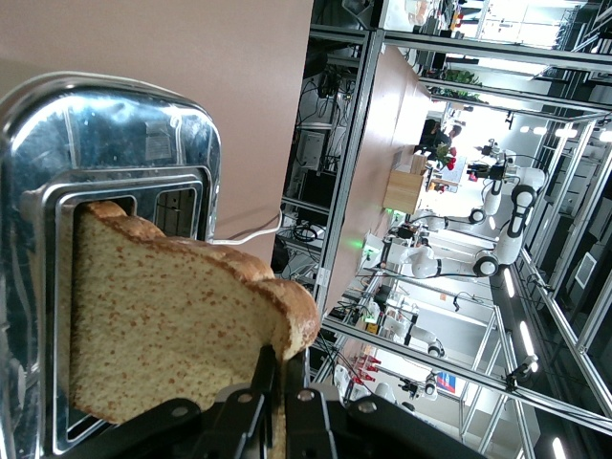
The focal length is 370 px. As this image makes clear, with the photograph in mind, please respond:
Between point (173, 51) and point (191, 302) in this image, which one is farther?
point (173, 51)

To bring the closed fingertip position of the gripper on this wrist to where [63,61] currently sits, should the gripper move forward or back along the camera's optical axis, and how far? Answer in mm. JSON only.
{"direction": "forward", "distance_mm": 154}

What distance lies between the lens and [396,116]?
192.9cm

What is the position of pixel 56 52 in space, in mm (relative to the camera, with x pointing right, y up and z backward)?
(-213, 152, -311)

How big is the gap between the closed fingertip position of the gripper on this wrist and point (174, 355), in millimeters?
50

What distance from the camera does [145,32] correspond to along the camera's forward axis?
385mm

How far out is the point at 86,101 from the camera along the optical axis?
157 mm

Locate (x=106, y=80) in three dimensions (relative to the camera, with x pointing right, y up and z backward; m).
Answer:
(-0.092, 0.069, -0.167)

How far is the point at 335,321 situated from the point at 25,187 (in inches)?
67.56

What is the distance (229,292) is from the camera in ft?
0.49

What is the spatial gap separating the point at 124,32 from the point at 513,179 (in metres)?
1.89

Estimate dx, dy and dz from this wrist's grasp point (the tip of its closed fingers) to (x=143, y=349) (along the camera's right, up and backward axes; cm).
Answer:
(-6.7, 0.4, -1.0)

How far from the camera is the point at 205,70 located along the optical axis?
485mm

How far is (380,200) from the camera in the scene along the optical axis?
224.3 cm

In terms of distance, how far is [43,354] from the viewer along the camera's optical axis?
6.69 inches

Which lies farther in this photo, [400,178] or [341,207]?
[400,178]

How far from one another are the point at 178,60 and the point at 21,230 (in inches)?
14.06

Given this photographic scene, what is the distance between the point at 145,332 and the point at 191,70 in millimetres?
389

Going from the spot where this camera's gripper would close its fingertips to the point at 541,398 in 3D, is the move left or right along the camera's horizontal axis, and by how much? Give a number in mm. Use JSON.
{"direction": "right", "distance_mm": 865}

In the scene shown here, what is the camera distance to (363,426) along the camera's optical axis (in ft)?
0.34

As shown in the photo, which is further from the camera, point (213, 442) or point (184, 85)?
point (184, 85)

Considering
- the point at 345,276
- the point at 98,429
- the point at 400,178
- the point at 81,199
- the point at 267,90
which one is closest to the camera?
the point at 81,199

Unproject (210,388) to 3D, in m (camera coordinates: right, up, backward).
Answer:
(-0.043, -0.069, -0.161)

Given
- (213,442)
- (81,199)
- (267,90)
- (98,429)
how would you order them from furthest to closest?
(267,90)
(98,429)
(81,199)
(213,442)

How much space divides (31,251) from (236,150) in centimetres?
47.8

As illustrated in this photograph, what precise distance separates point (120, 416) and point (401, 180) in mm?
2337

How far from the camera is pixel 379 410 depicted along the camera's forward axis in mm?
106
